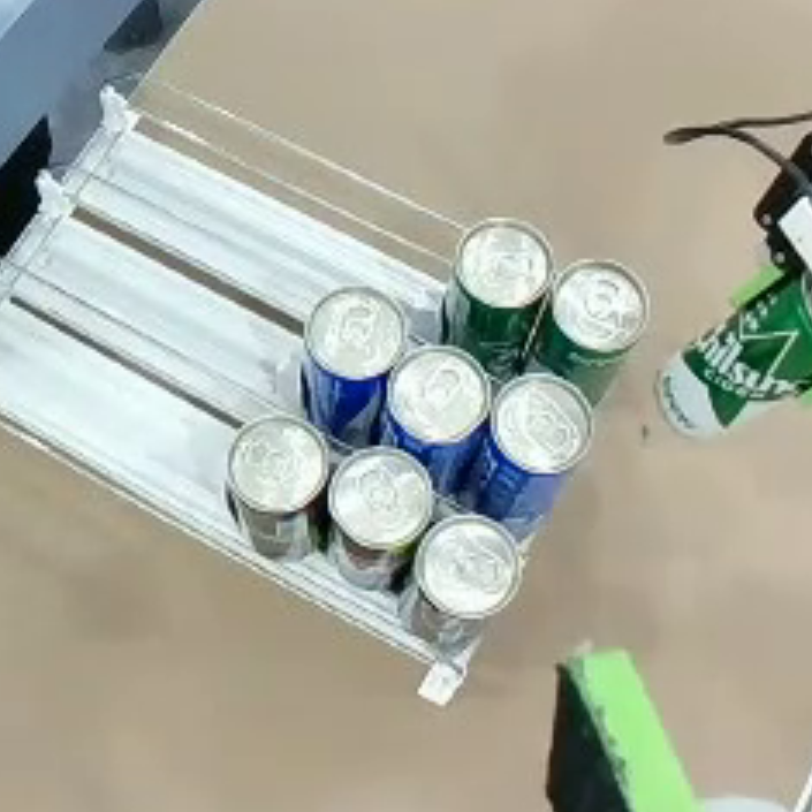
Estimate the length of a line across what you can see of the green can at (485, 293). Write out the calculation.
Real size: about 5.0 cm
Edge pixels: (449, 283), (542, 310)
Size in the image = sqrt((542 - 449)^2 + (310 - 283)^2) = 97 px
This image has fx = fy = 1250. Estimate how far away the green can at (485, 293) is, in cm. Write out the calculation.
Distance from the camera = focal length * real size / size in the image = 1250 * 5.0 / 97 = 64.4 cm
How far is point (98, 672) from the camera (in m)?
0.70
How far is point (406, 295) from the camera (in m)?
0.77
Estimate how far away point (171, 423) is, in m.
0.75
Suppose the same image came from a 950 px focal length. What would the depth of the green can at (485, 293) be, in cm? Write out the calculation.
Distance from the camera = focal length * real size / size in the image = 950 * 5.0 / 97 = 49.0 cm
